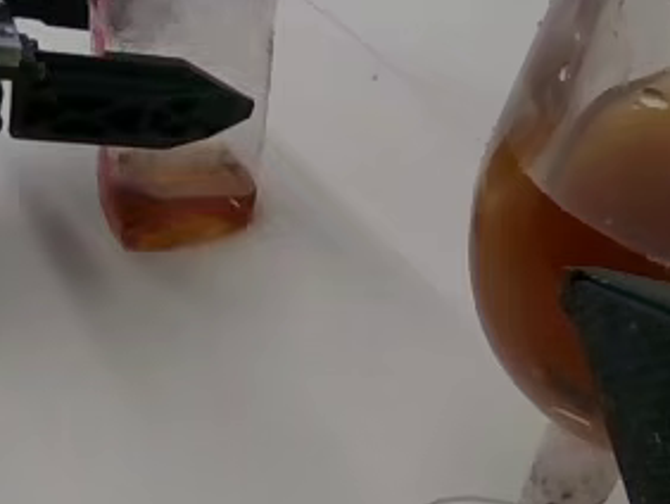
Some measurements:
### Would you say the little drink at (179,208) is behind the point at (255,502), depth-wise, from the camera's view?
Yes

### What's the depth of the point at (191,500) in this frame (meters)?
0.258

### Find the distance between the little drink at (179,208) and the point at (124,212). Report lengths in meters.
0.019

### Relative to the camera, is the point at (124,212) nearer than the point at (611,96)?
No

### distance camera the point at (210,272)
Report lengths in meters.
0.330

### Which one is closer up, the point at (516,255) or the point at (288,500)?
point at (516,255)

